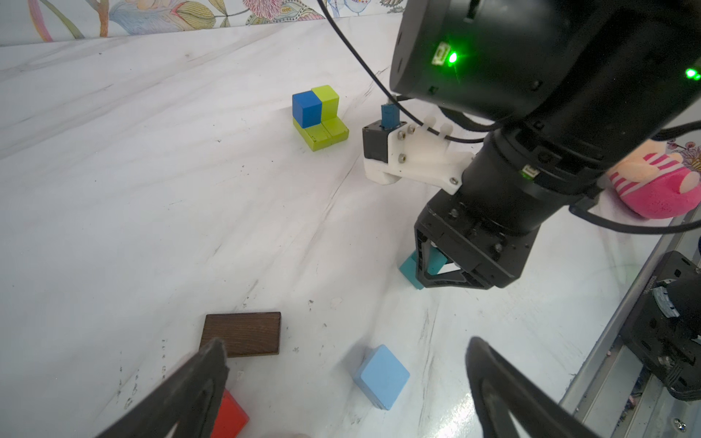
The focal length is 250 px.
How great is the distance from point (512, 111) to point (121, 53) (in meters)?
0.54

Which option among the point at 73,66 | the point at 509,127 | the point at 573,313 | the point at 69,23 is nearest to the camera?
the point at 509,127

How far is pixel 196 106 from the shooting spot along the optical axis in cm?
34.8

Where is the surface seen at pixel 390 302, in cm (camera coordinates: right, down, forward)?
(4.3, 8.4, 24.8)

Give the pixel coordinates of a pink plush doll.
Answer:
(660,185)

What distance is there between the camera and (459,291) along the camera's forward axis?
0.27m

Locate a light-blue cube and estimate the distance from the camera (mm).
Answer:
(380, 375), 187 mm

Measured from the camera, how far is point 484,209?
0.524 feet

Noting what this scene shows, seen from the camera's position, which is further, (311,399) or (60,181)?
(60,181)

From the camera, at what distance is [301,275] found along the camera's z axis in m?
0.25

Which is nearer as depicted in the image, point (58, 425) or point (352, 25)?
point (58, 425)

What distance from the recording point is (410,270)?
0.26 m

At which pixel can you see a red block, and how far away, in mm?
[229,417], 171 mm

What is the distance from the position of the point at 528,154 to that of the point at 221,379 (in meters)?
0.17

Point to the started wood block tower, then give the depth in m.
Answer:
(320, 115), 0.340 m

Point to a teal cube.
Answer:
[413,270]

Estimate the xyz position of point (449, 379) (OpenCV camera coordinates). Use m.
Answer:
(0.092, 0.140, 0.221)

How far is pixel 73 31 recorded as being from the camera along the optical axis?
405 millimetres

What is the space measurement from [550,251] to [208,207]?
0.42 meters

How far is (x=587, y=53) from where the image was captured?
10.1 centimetres

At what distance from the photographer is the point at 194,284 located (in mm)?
226

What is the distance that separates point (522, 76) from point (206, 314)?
0.26 meters
